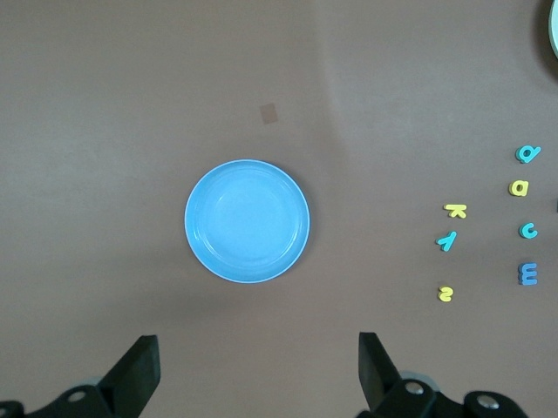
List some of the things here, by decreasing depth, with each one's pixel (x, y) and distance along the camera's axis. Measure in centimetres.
1. yellow letter: [445, 293]; 55.8 cm
2. blue plate: [247, 220]; 55.3 cm
3. blue letter: [527, 271]; 55.0 cm
4. blue letter: [446, 242]; 55.0 cm
5. yellow letter: [455, 210]; 54.4 cm
6. blue letter: [527, 231]; 54.2 cm
7. yellow letter: [519, 188]; 54.2 cm
8. blue letter: [525, 154]; 53.5 cm

